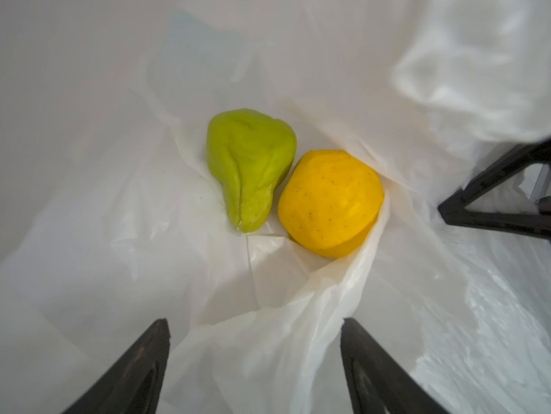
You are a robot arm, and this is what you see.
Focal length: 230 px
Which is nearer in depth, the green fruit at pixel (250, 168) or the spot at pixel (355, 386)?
That would be the spot at pixel (355, 386).
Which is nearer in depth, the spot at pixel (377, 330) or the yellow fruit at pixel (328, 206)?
That would be the yellow fruit at pixel (328, 206).
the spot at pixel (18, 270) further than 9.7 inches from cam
No.
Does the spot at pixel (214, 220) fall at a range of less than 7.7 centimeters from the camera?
No.
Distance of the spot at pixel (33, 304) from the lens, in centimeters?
13.3 centimeters from the camera.
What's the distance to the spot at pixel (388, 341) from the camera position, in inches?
7.7 inches from the camera.
